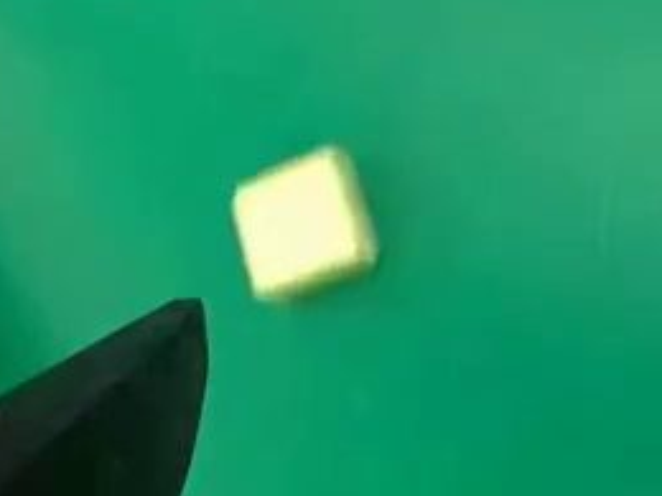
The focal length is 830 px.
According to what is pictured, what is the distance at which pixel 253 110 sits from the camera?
0.799 feet

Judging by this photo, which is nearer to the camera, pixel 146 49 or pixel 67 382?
pixel 67 382

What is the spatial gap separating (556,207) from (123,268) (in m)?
0.13

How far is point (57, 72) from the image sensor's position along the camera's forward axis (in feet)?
0.91

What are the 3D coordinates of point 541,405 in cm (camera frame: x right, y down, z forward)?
(5.1, 3.8, 20.0)

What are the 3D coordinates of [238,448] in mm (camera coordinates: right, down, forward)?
(-25, 55, 233)

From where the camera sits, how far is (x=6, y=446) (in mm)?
69

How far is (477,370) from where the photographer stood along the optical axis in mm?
207

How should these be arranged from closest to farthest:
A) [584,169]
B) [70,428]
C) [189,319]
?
[70,428] → [189,319] → [584,169]

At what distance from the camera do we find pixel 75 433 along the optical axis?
7.4 cm

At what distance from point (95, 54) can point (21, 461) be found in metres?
0.23

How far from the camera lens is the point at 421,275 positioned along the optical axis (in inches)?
8.52

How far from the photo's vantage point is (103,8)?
27.2 centimetres

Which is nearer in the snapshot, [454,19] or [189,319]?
[189,319]

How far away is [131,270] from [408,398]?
9.6cm

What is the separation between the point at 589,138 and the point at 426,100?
45 millimetres

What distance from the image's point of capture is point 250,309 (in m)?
0.24

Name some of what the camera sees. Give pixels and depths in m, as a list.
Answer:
- yellow cube [306, 225]: 0.214 m
